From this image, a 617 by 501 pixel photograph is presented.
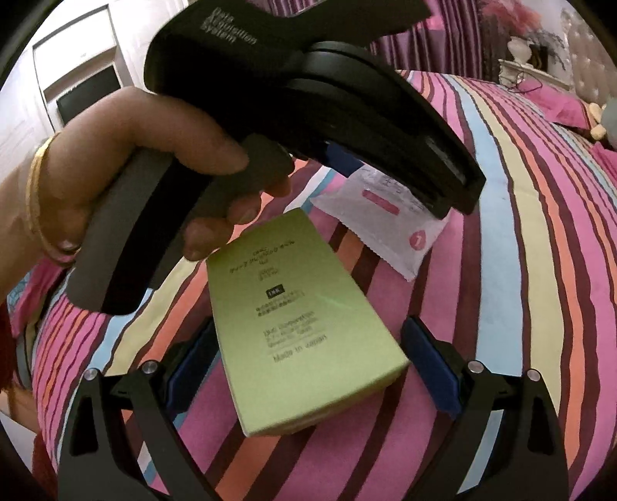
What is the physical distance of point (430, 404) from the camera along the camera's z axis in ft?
0.300

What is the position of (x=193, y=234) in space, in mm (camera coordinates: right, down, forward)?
(-52, -8, 94)

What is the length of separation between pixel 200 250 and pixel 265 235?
34mm

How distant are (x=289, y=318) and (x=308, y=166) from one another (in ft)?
0.684

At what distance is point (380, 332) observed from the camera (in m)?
0.075

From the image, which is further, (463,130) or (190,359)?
(463,130)

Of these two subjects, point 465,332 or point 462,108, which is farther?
point 462,108

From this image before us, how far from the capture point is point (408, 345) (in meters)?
0.110

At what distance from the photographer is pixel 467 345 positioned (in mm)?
105

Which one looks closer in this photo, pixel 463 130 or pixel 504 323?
pixel 504 323

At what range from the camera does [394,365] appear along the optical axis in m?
0.066

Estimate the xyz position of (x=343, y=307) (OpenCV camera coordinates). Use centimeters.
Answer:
(1.1, 2.0, 8.5)

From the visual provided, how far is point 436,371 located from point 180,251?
123mm

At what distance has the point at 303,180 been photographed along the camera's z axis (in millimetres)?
237

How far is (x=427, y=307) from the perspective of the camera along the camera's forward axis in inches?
5.03

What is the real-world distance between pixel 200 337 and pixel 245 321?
0.089ft

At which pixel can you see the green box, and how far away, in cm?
(305,328), 8.2 cm

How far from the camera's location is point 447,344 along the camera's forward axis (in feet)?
0.276
